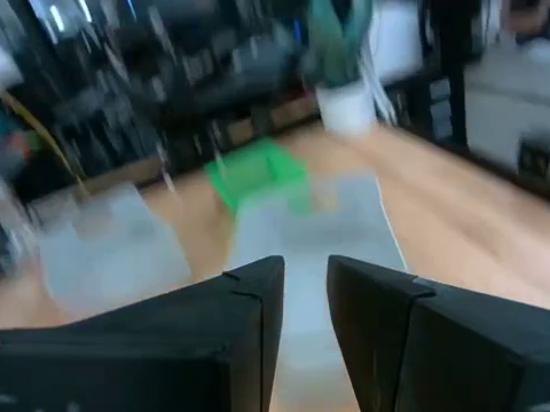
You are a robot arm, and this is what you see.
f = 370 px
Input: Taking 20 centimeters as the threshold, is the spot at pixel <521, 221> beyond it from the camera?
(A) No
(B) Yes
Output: B
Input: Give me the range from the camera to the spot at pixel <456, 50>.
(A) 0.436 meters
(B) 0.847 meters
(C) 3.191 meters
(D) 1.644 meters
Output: B
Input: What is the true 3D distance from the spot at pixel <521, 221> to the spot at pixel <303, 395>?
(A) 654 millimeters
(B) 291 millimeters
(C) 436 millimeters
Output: B
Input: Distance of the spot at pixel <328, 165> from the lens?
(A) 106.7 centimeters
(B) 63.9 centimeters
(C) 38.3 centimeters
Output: B
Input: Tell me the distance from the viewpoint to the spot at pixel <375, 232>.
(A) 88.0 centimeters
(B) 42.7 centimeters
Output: B
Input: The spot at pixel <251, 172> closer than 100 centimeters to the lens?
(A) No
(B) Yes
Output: B
